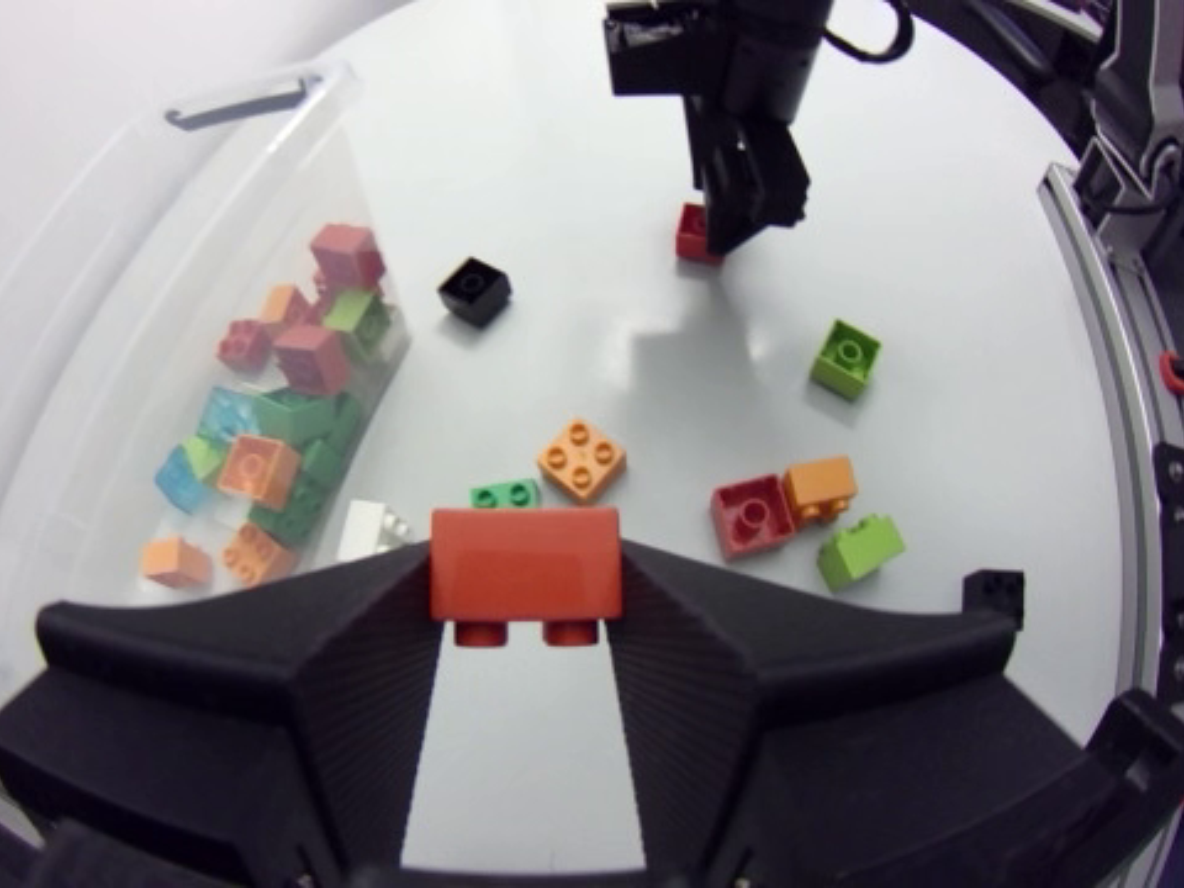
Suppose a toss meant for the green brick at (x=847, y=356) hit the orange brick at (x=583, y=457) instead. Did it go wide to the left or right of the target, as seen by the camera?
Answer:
left
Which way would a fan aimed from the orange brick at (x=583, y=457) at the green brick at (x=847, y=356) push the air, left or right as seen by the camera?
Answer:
right
